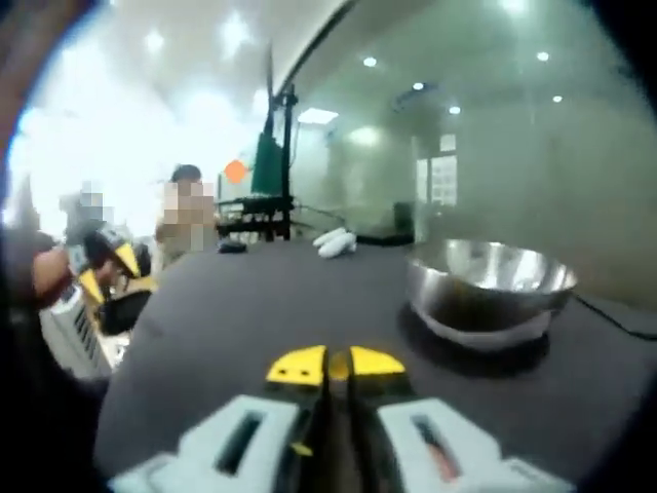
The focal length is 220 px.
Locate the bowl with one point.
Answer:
[490,287]

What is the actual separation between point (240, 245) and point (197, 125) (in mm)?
3758

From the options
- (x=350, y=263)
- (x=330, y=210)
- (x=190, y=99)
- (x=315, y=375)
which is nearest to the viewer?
(x=315, y=375)

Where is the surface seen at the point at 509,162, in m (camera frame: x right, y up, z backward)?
(0.414, 0.210, -0.368)

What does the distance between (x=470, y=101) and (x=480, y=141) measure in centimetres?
12.7

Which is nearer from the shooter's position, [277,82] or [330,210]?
[330,210]

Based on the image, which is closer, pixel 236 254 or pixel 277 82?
pixel 236 254

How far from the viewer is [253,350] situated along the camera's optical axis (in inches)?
7.42

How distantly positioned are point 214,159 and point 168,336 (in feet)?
13.109

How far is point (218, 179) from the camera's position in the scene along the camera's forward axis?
3.328 metres

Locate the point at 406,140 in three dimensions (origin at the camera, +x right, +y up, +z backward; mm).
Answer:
(238, 385, -666)

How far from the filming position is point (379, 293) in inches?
13.34

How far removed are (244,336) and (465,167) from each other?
62.5 centimetres

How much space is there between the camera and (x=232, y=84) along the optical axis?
8.483ft

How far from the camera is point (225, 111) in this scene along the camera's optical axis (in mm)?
2825

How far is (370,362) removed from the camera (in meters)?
0.091

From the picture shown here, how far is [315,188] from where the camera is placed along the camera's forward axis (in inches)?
55.17

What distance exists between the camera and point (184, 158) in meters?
2.874
